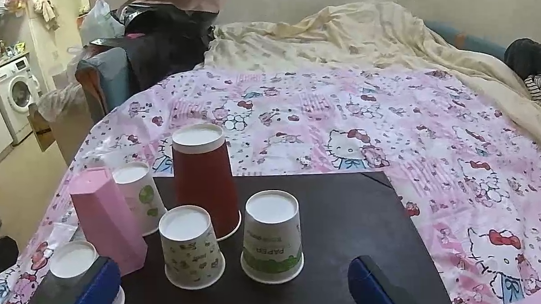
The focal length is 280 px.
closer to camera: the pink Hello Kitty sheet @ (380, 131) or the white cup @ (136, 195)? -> Of the pink Hello Kitty sheet @ (380, 131) and the white cup @ (136, 195), the shallower in depth is the white cup.
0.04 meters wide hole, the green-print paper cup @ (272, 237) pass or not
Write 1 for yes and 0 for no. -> 0
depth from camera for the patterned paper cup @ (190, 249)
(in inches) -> Along the camera's viewing axis, the patterned paper cup @ (190, 249) is 10.1 inches out.
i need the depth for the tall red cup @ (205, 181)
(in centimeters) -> The tall red cup @ (205, 181) appears at a camera distance of 30.0 centimeters.
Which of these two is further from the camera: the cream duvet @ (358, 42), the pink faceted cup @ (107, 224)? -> Between the cream duvet @ (358, 42) and the pink faceted cup @ (107, 224), the one lying at greater depth is the cream duvet.
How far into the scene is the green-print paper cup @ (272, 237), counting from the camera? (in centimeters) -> The camera sees the green-print paper cup @ (272, 237) at a depth of 25.4 centimeters.
